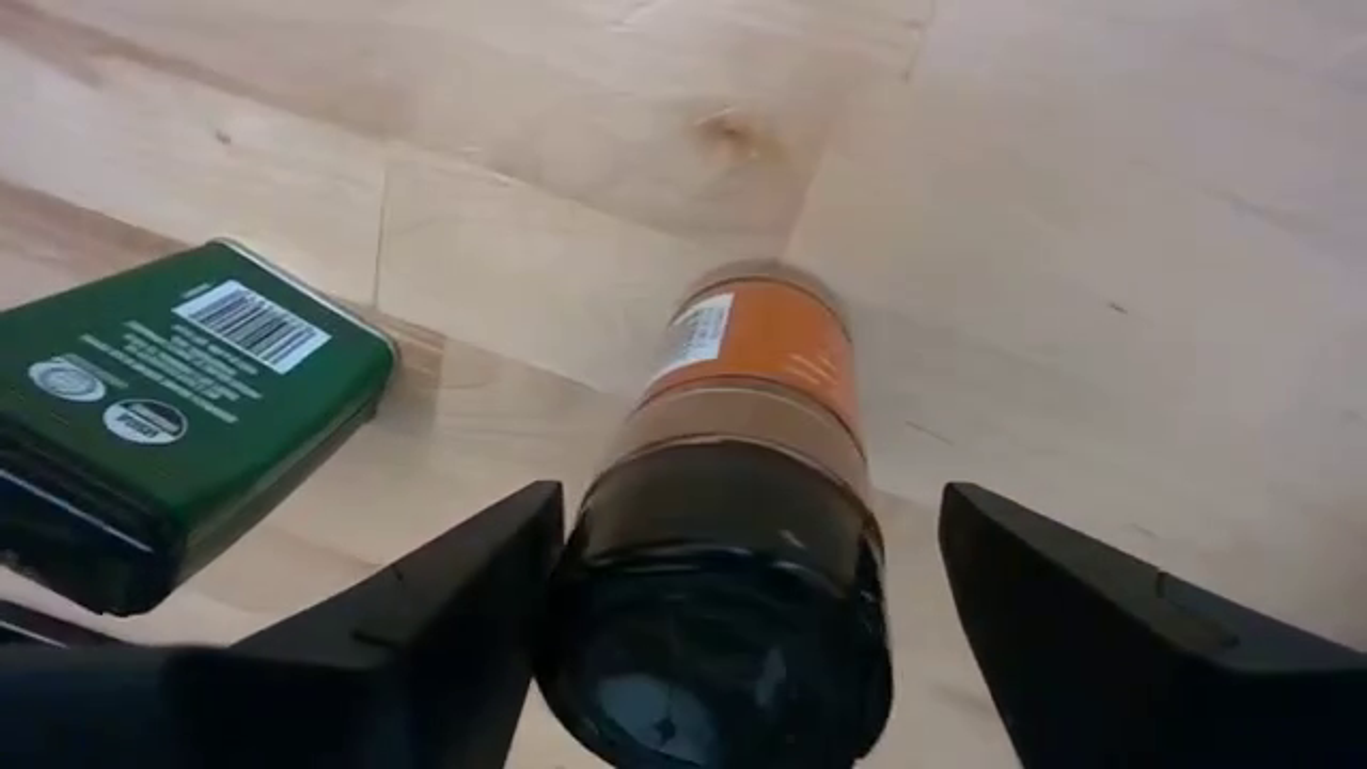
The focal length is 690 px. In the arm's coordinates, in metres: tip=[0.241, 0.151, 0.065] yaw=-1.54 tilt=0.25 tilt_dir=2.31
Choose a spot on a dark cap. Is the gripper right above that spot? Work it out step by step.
Dark cap: pixel (737, 513)
Going straight down, the gripper lands at: (754, 505)
Offset right in the picture: about -0.001 m
Offset up in the picture: about 0.016 m
Picture right, in the arm's axes = (cos(yaw), sin(yaw)) = (cos(-1.54), sin(-1.54)) = (0.031, -1.000)
Picture up, in the arm's axes = (-sin(yaw), cos(yaw)) = (1.000, 0.031)
Move = offset right * picture right + offset up * picture up = -0.001 * (0.031, -1.000) + 0.016 * (1.000, 0.031) = (0.016, 0.001) m
Target = tip + move = (0.241, 0.151) + (0.016, 0.001) = (0.257, 0.152) m
Length of the move = sqrt(0.016^2 + 0.001^2) = 0.016 m
Lined up (within 0.02 m)? 0.016 < 0.02, so yes
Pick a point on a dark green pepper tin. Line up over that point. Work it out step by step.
Dark green pepper tin: pixel (182, 406)
Going straight down, the gripper lands at: (754, 505)
Offset right in the picture: about -0.120 m
Offset up in the picture: about -0.003 m
Picture right, in the arm's axes = (cos(yaw), sin(yaw)) = (cos(-1.54), sin(-1.54)) = (0.031, -1.000)
Picture up, in the arm's axes = (-sin(yaw), cos(yaw)) = (1.000, 0.031)
Move = offset right * picture right + offset up * picture up = -0.120 * (0.031, -1.000) + (-0.003) * (1.000, 0.031) = (-0.007, 0.120) m
Target = tip + move = (0.241, 0.151) + (-0.007, 0.120) = (0.234, 0.271) m
Length of the move = sqrt((-0.007)^2 + 0.120^2) = 0.120 m
Lined up already (within 0.02 m)? 0.120 >= 0.02, so no
